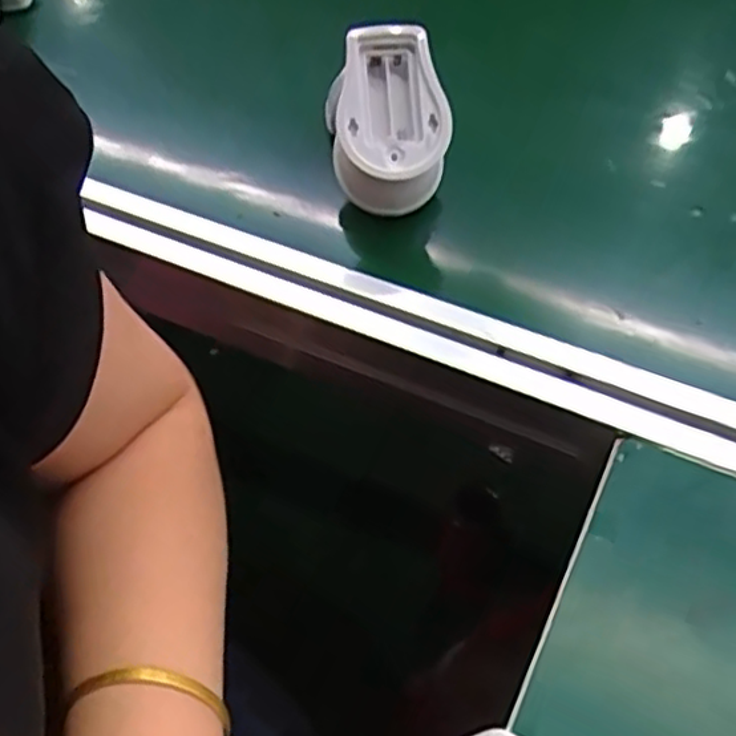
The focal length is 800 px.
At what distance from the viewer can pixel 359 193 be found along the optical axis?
1.547 feet

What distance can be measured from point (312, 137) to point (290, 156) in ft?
0.193

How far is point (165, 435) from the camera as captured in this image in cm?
36.2

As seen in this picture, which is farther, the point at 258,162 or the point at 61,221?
the point at 258,162

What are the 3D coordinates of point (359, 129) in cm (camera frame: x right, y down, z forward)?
(-0.5, -13.2, 44.4)

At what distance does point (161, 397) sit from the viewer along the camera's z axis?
14.40 inches

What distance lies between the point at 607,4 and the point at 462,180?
0.381 meters

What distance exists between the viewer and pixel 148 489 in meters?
0.339

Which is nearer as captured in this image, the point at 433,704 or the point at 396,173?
the point at 396,173

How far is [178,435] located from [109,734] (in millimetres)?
135

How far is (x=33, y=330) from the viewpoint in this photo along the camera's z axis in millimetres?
265

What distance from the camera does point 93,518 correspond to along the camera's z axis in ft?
1.036

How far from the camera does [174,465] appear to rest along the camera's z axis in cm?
35.9

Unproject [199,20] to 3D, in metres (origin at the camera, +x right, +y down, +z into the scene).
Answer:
(-0.218, -0.451, 1.038)

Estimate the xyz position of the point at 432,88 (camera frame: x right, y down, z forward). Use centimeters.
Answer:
(3.5, -15.3, 43.9)

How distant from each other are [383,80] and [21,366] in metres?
0.275

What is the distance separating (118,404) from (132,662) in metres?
0.111

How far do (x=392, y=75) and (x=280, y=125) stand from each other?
616 mm

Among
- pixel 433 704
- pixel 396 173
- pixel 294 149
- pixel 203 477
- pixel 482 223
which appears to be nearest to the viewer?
pixel 203 477

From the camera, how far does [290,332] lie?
45.2cm

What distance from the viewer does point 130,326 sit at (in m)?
0.368

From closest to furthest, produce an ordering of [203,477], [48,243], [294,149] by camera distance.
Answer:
[48,243]
[203,477]
[294,149]

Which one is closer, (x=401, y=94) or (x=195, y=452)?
(x=195, y=452)
